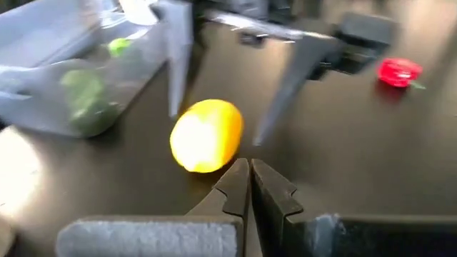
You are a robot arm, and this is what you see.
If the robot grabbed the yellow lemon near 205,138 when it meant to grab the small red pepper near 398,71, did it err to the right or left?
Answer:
Left
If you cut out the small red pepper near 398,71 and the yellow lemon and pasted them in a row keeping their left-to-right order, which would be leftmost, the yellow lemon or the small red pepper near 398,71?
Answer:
The yellow lemon
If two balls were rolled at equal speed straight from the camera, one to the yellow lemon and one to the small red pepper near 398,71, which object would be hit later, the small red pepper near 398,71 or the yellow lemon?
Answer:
The small red pepper
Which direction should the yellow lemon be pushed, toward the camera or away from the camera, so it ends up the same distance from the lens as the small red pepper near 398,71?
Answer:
Away from the camera
